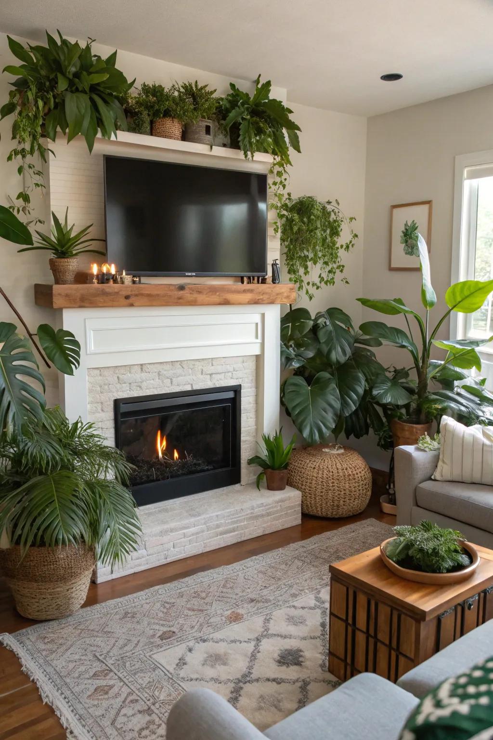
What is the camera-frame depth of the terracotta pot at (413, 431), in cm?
390.6
